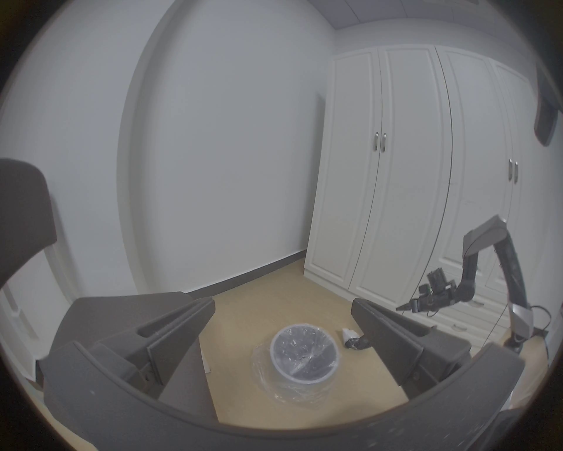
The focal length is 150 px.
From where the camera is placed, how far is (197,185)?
2.200 ft

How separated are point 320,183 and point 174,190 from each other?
2.895 feet

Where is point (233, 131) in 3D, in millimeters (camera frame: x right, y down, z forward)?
(-253, -505, 706)

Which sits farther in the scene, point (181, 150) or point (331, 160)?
point (331, 160)

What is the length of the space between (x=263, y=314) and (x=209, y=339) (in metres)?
0.336

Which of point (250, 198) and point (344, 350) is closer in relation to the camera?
point (344, 350)

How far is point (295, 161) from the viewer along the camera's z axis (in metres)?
1.096

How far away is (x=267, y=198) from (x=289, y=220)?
0.305m

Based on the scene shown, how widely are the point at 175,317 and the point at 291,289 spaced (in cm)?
111.0

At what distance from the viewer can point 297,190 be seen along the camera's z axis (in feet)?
3.963

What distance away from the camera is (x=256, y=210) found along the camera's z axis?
97.7 cm

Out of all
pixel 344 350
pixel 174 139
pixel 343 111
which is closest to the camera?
pixel 174 139

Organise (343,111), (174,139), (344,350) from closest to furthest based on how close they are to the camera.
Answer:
(174,139) < (344,350) < (343,111)

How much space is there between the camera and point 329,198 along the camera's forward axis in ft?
3.263

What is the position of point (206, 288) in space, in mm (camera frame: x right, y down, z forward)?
(-461, 385, 845)

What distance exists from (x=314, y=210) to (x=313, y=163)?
478mm

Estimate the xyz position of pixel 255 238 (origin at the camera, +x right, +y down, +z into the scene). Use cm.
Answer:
(-17.7, 8.6, 103.4)

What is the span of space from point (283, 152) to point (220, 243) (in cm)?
73.2

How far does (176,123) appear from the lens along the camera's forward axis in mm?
503

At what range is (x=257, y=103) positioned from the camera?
29.00 inches

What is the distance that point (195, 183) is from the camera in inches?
25.90

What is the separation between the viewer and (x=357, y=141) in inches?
31.10

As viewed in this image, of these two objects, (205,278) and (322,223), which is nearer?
(205,278)
